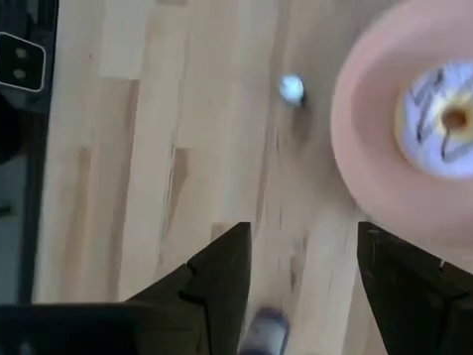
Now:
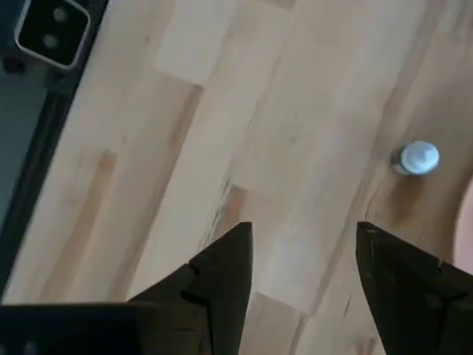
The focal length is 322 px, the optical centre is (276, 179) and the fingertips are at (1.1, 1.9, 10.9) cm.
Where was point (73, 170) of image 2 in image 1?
[62, 166]
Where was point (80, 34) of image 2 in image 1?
[41, 63]
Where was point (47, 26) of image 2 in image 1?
[14, 63]
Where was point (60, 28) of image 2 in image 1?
[24, 62]
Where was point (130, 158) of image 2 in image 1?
[99, 147]
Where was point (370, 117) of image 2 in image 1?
[262, 69]
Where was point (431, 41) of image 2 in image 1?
out of view
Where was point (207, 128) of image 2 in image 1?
[149, 110]
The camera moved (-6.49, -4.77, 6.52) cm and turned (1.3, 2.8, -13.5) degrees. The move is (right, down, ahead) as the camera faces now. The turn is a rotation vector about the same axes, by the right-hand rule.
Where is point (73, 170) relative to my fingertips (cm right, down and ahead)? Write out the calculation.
In image 1: (62, 166)
Lens distortion: small
Without the rotation = (62, 166) rotated by (-1.3, -2.8, 13.5) degrees = (48, 120)
Disparity in y = 120 - 170 = -50 px
Pixels from centre = 120 - 179 = -59 px
Depth = (focal length * move down - pixels from centre * move ahead) / disparity = (322 * (-4.77) - (-59) * 6.52) / (-50) = (-1535.94 - (-384.68)) / (-50) = -1151.26 / (-50) = 23.0 cm
Right of the camera = (x - centre x) * depth / focal length = (73 - 276) * 23.0 / 322 = -14.5 cm
Down from the camera = (y - centre y) * depth / focal length = (170 - 179) * 23.0 / 322 = -0.6 cm
Offset = (right, down, depth) - fingertips = (-14.5, -0.6, 23.0) - (1.1, 1.9, 10.9) = (-15.6, -2.5, 12.1) cm
If I closed now, would that point be between the fingertips? no
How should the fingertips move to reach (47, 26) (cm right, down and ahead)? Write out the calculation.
In image 1: (14, 63)
Lens distortion: small
Without the rotation = (14, 63) rotated by (-1.3, -2.8, 13.5) degrees = (25, 5)
Disparity in x = 25 - 47 = -22 px
Pixels from centre = 25 - 276 = -251 px
Depth = (focal length * move right - pixels from centre * move ahead) / disparity = (322 * (-6.49) - (-251) * 6.52) / (-22) = (-2089.78 - (-1636.52)) / (-22) = -453.26 / (-22) = 20.6 cm
Right of the camera ~ -14.9 cm
Down from the camera ~ -9.9 cm
Offset = (right, down, depth) - fingertips = (-14.9, -9.9, 20.6) - (1.1, 1.9, 10.9) = (-16.0, -11.8, 9.7) cm
If I closed now, would that point be between the fingertips? no
